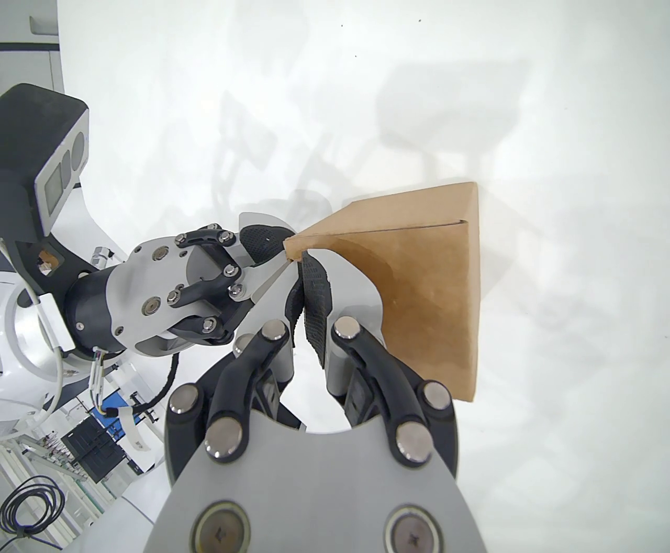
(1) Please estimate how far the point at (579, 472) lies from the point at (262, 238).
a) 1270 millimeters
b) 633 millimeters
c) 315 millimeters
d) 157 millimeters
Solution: c) 315 millimeters
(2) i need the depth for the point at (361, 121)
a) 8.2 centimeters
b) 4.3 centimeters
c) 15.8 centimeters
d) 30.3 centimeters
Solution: c) 15.8 centimeters
